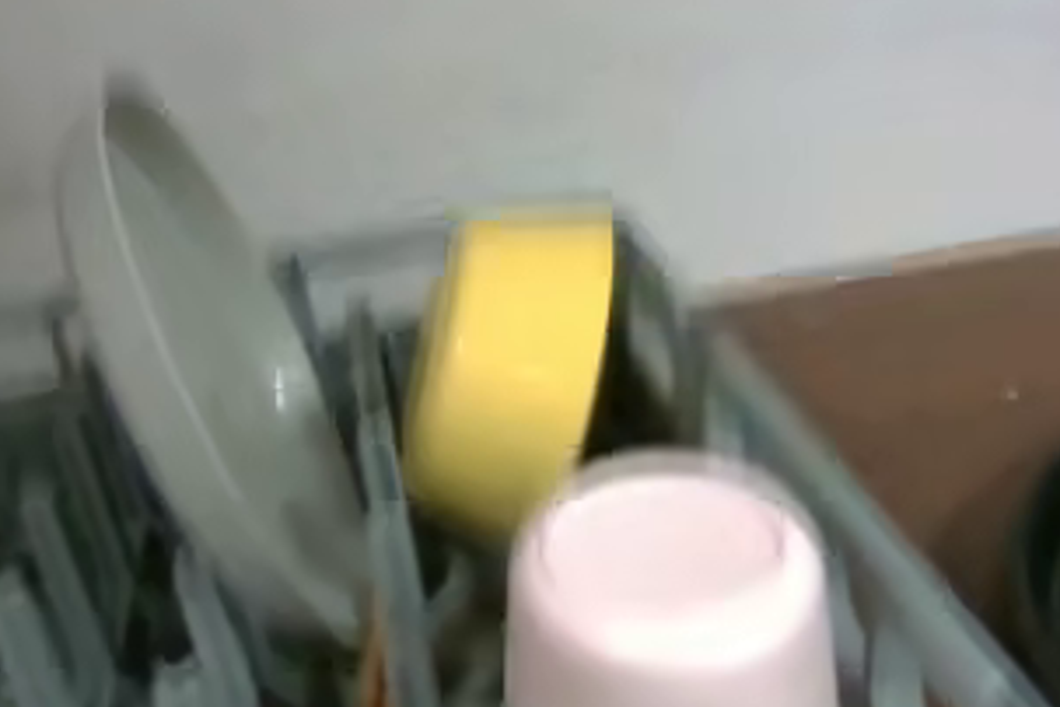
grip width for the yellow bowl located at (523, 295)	5.5 cm
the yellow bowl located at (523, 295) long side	10.3 cm
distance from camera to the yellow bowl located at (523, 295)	34.2 cm
